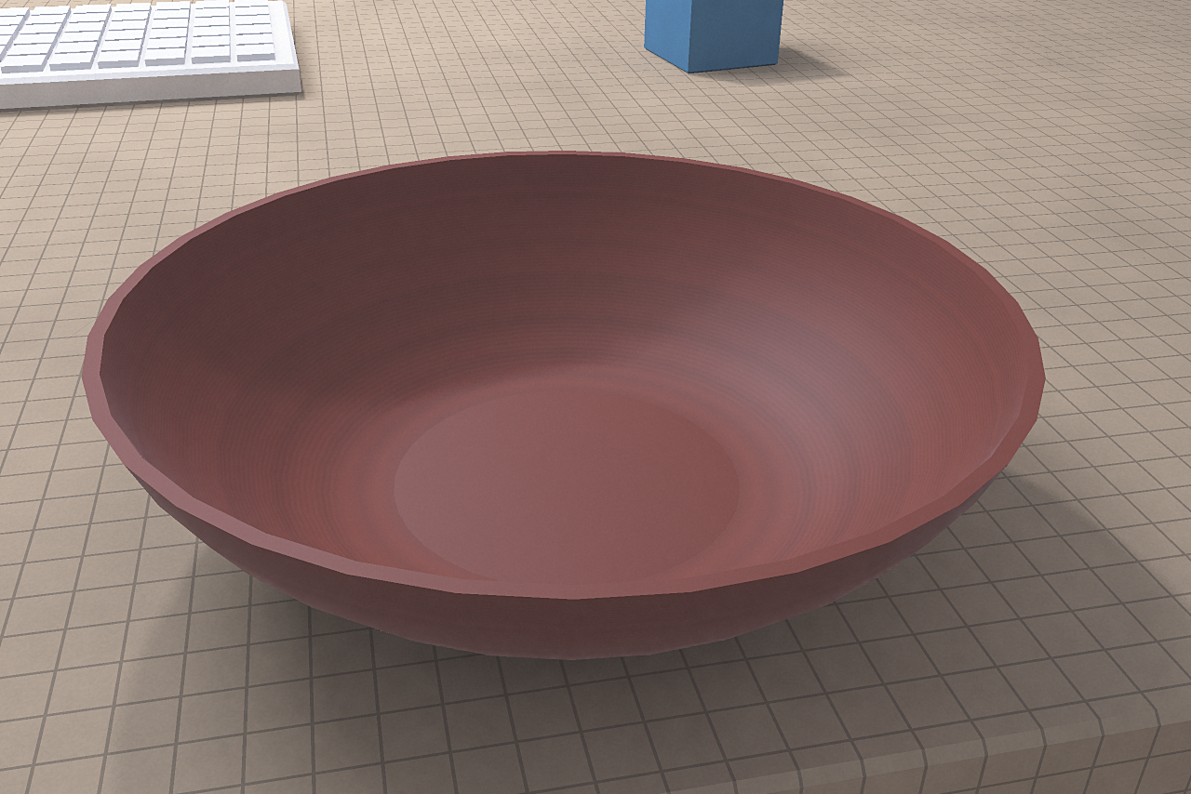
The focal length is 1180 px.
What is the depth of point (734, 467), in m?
0.27
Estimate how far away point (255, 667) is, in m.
0.22
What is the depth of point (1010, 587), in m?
0.24
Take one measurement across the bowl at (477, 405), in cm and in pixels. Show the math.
Actual size ≈ 16.5 cm
Endpoints: (88, 405), (1039, 405)
Apparent size = 1039 − 88 = 951 px
